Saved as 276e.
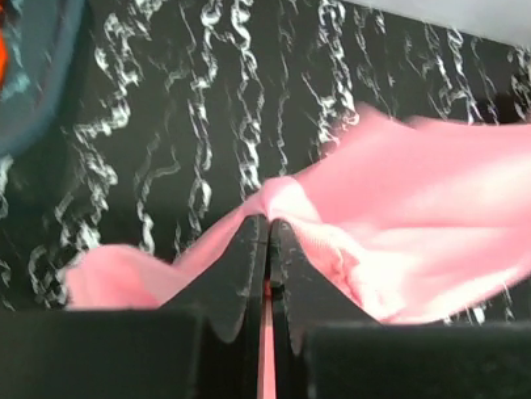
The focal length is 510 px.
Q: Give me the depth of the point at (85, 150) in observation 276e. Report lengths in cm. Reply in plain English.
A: The depth is 53cm.
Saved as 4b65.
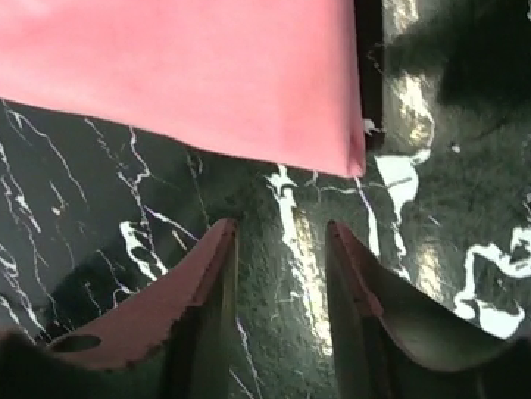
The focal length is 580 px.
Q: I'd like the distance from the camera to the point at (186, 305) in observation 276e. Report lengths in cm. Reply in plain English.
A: Roughly 9cm from the viewpoint.
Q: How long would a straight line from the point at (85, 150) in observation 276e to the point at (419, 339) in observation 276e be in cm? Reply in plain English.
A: Somewhere around 53cm.
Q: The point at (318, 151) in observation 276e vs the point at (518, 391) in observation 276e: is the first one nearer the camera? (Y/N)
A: N
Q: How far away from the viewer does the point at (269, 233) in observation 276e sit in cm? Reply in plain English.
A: About 13cm.
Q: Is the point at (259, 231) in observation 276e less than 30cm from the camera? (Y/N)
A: Y
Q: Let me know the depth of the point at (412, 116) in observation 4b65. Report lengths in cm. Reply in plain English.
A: 17cm or so.
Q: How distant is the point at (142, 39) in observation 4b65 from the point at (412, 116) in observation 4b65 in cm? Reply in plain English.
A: Around 9cm.
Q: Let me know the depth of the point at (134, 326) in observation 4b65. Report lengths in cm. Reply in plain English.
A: Roughly 8cm from the viewpoint.
